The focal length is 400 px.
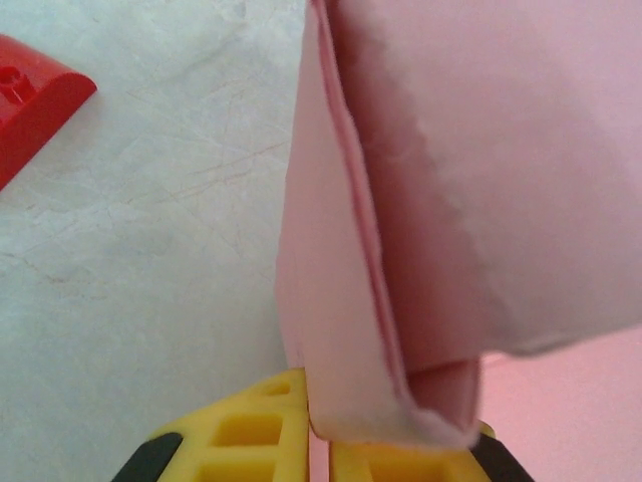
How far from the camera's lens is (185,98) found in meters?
0.17

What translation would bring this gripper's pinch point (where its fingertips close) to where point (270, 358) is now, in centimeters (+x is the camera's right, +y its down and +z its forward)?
(-1.6, 0.5, 4.2)

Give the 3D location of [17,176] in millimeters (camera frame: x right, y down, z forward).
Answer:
(-108, -24, 141)

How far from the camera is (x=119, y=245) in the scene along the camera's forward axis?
0.458 ft

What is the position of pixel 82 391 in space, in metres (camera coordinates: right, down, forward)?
(-0.073, 0.046, 0.122)

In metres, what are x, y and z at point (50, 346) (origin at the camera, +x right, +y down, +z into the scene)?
(-0.085, 0.033, 0.124)

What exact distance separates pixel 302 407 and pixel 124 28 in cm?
18.0

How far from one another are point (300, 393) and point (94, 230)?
10.4 centimetres

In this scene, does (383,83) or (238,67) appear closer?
(383,83)

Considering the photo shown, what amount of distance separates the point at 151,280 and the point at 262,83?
3.85 inches

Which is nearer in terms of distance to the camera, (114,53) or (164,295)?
(164,295)

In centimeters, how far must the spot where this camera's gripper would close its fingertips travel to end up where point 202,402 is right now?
5.3

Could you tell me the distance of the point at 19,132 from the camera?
13.5 centimetres

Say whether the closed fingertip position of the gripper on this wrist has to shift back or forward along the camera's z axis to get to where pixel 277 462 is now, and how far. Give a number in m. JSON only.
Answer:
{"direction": "back", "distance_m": 0.037}

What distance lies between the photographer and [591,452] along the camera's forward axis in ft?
0.47

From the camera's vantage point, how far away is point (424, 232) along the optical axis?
0.04 metres

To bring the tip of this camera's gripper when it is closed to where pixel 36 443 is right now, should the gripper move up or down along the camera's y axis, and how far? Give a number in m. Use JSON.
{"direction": "down", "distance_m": 0.024}

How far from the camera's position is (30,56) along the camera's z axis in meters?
0.14

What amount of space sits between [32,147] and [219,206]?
0.231 ft

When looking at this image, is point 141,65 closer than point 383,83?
No

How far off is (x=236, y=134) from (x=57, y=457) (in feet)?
0.41

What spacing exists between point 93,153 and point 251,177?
0.198ft

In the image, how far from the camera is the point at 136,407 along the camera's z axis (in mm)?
123

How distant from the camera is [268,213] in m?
0.15

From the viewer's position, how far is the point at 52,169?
145 millimetres

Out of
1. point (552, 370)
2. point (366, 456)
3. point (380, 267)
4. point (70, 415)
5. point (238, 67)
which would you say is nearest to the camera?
point (380, 267)

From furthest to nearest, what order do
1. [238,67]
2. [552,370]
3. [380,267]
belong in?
1. [238,67]
2. [552,370]
3. [380,267]
